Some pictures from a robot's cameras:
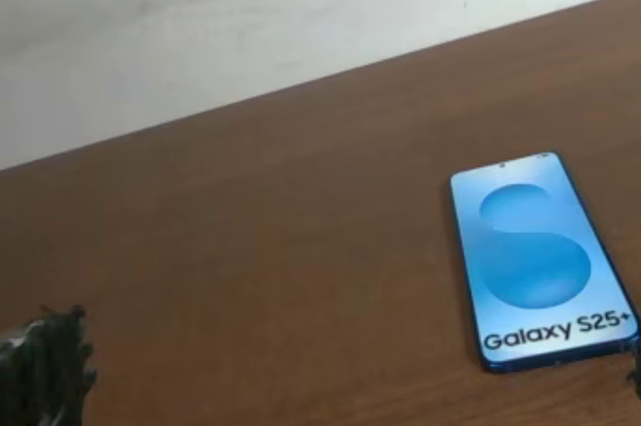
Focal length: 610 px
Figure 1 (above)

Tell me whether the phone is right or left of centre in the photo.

right

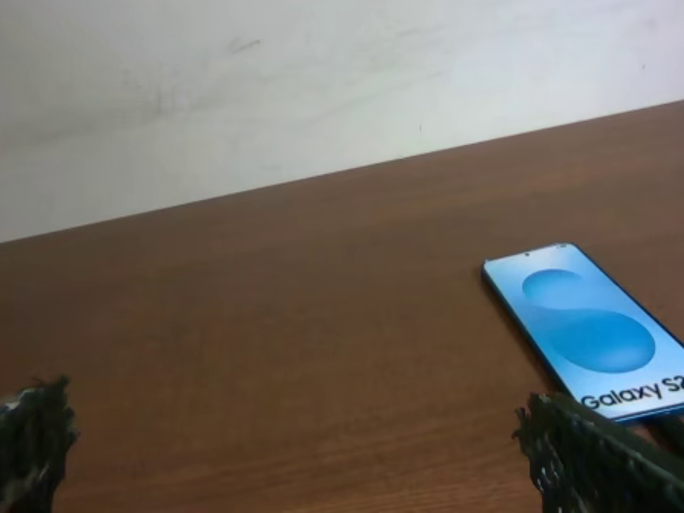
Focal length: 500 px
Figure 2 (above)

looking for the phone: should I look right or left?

right

